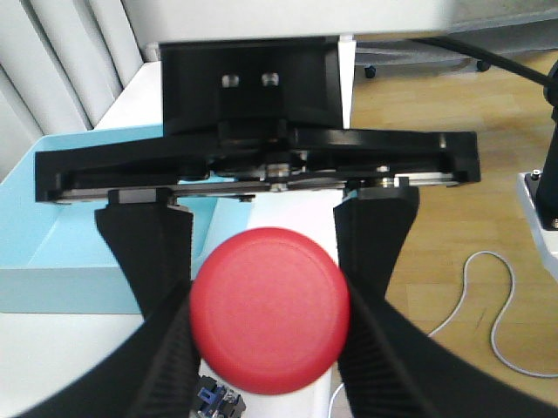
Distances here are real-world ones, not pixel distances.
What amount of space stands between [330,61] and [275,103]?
0.090ft

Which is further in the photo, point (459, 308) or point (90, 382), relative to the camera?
point (459, 308)

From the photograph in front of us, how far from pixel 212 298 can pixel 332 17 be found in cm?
7.3

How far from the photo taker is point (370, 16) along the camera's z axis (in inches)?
4.10

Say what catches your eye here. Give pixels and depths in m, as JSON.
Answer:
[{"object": "red cap", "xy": [271, 308], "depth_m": 0.099}]

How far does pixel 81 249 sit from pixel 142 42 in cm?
50.5

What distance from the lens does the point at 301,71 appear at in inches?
5.63

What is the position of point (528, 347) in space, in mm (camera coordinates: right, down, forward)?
(670, 418, 1165)

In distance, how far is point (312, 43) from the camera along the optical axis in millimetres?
144

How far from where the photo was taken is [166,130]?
0.144 meters

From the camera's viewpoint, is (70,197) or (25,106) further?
(25,106)

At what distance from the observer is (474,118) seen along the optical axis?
1948mm

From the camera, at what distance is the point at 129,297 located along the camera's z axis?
1.396ft

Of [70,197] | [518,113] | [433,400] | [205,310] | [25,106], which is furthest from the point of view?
[518,113]

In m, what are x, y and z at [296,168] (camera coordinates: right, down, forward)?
(0.006, -0.009, 0.159)

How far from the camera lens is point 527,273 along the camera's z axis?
4.327 feet

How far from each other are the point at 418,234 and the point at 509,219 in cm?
30.7

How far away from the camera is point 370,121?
82.03 inches
